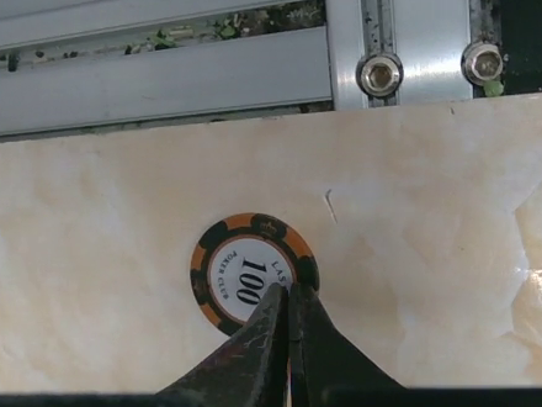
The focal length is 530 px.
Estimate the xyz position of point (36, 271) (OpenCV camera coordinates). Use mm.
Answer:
(-80, 24, 187)

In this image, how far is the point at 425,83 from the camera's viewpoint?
0.496 ft

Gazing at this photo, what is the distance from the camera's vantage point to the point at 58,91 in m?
0.20

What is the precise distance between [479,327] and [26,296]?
151mm

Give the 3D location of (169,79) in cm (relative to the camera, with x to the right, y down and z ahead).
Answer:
(-3.3, -4.1, 17.9)

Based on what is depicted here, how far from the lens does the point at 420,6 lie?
14.8cm

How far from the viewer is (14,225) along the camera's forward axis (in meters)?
0.19

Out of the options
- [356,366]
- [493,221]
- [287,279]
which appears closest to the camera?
[356,366]

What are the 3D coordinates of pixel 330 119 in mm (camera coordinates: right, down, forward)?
(16, -23, 144)

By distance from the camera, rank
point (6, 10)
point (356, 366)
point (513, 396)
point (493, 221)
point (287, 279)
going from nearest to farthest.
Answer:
point (513, 396) → point (356, 366) → point (493, 221) → point (287, 279) → point (6, 10)

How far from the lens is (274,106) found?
0.552ft

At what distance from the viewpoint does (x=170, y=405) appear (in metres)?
0.03

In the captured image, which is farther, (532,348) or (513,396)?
(532,348)

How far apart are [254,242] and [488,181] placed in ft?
0.22

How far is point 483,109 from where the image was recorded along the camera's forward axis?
0.13m

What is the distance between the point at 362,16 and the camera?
0.15 m

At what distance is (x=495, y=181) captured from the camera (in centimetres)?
13.3

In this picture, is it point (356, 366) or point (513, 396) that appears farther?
point (356, 366)

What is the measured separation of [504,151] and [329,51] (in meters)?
0.06

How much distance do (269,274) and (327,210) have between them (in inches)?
1.03

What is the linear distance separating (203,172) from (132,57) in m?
0.05

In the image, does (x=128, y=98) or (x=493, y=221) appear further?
(x=128, y=98)

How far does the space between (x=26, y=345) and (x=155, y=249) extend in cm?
6.7
